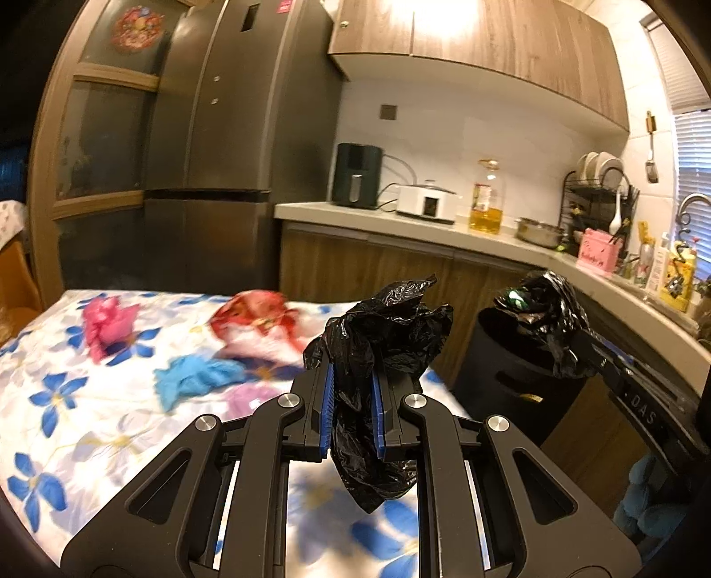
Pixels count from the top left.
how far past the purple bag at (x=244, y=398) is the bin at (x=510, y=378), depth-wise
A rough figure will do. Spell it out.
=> seven centimetres
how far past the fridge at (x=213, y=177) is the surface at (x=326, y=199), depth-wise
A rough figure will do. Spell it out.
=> fifty-seven centimetres
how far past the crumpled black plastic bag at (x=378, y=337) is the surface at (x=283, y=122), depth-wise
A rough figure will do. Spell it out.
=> seventy-one centimetres
